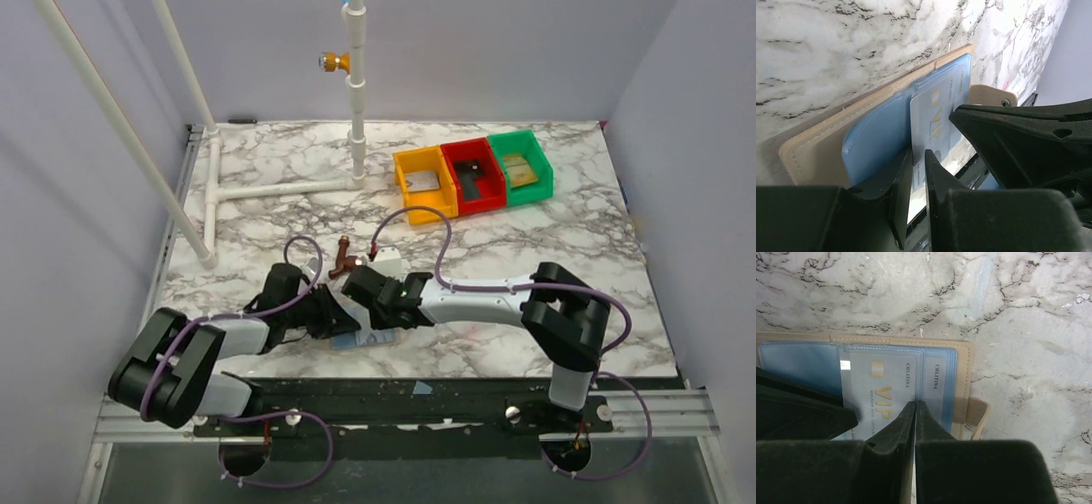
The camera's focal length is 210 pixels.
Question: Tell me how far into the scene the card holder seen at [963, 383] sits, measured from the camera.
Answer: 15.0 cm, roughly.

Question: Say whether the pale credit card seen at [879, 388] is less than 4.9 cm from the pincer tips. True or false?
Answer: true

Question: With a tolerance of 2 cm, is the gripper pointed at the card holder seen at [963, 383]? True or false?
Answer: false

